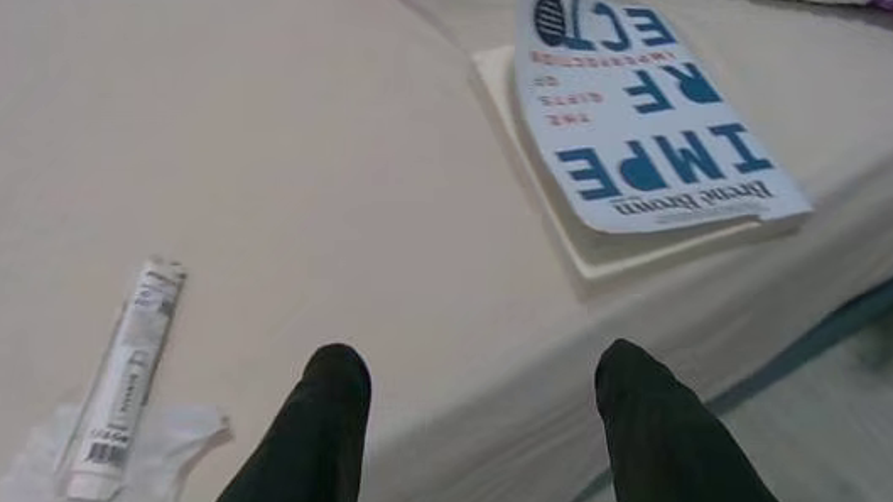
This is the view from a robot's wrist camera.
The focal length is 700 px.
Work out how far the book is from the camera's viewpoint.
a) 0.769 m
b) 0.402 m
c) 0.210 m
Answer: b
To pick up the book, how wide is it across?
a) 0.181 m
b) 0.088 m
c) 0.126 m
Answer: a
